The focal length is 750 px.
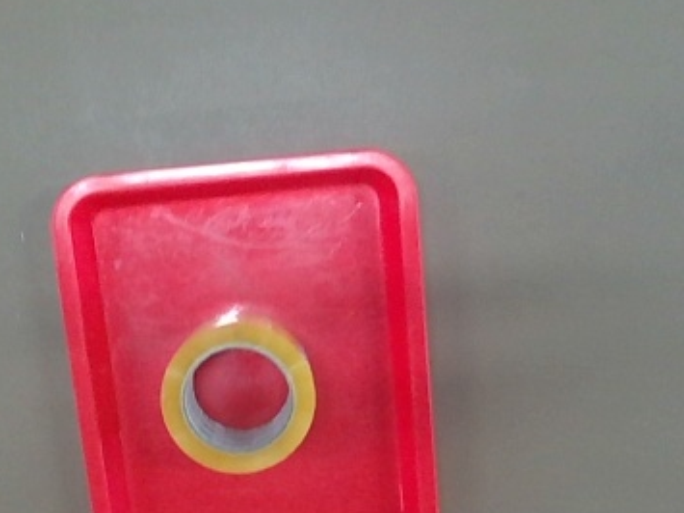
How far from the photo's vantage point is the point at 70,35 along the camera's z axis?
0.55 m

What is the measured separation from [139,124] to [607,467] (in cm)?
45.9

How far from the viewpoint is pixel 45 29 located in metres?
0.55

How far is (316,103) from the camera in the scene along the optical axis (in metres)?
0.57

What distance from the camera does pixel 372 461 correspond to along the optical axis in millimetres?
591

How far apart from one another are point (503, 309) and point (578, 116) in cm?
15.5

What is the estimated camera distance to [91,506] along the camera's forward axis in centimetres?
54.7

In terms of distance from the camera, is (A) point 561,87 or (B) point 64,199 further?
(A) point 561,87

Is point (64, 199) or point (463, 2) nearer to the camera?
point (64, 199)

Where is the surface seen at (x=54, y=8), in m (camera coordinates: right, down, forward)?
(-0.210, -0.180, 0.544)

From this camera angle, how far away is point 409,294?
55.8 centimetres

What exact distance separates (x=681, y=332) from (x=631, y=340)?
0.04 metres

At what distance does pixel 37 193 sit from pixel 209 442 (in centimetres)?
22.7

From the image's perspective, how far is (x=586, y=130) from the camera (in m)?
0.58

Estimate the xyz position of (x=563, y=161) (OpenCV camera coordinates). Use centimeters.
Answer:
(16.7, -7.1, 58.5)

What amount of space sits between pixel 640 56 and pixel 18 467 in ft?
1.89

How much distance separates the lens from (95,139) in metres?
0.55

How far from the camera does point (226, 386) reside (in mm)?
576

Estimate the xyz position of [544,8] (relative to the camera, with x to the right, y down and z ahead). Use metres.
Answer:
(0.148, -0.181, 0.575)

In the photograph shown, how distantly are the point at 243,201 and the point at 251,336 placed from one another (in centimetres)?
10.6
